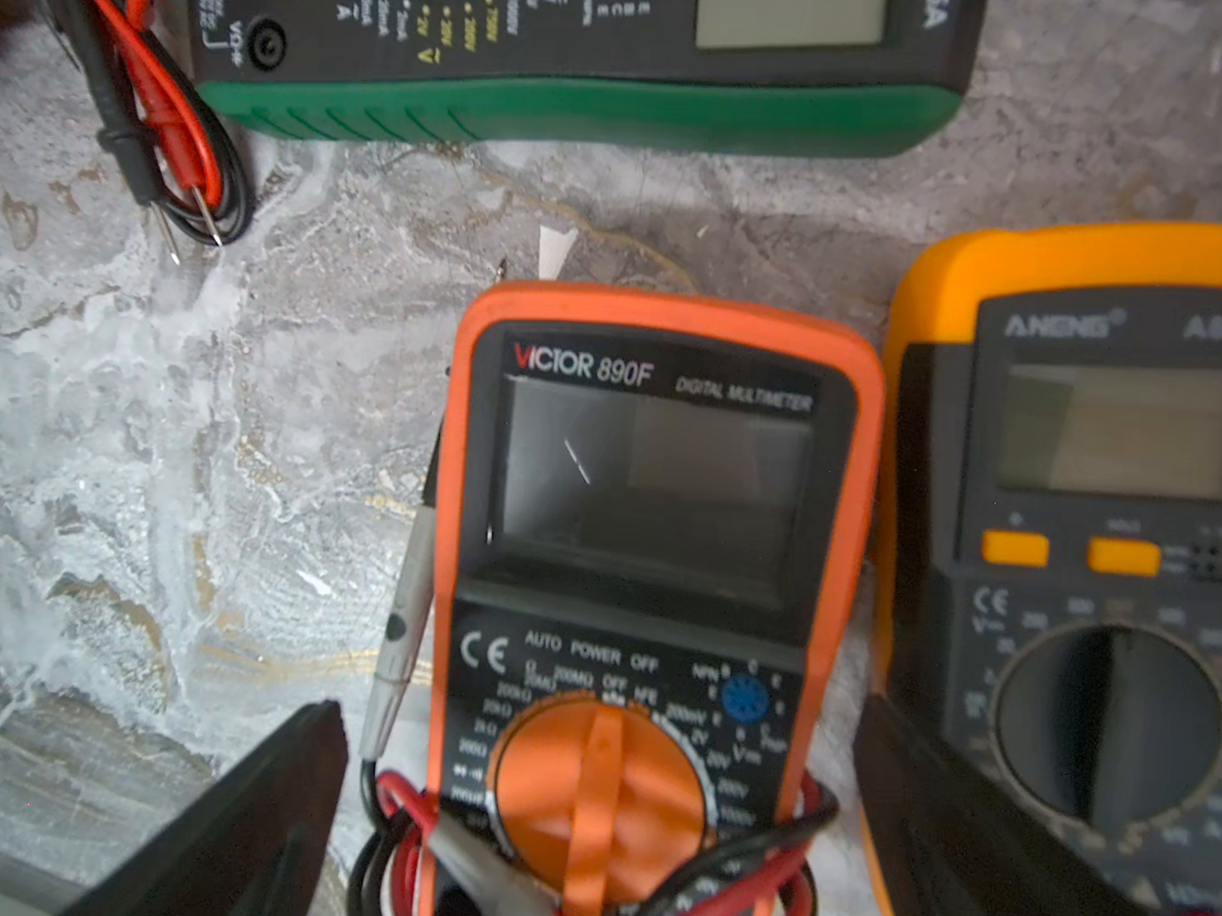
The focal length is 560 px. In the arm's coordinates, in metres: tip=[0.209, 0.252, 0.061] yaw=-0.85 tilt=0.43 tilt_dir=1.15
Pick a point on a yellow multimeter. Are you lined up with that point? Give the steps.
Yellow multimeter: at (1132, 445)
Going straight down, the gripper lands at: (624, 696)
Error right in the image ~ 0.088 m
Error up in the image ~ 0.047 m
Image right, in the arm's axes = (cos(yaw), sin(yaw)) = (cos(-0.85), sin(-0.85)) = (0.660, -0.751)
Image up, in the arm's axes = (-sin(yaw), cos(yaw)) = (0.751, 0.660)
Move = error right * image right + error up * image up = 0.088 * (0.660, -0.751) + 0.047 * (0.751, 0.660) = (0.093, -0.035) m
New position = tip + move = (0.209, 0.252) + (0.093, -0.035) = (0.302, 0.217) m
Distance to move = sqrt(0.093**2 + (-0.035)**2) = 0.099 m
Lined up (within 0.02 m)? 0.099 >= 0.02, so no
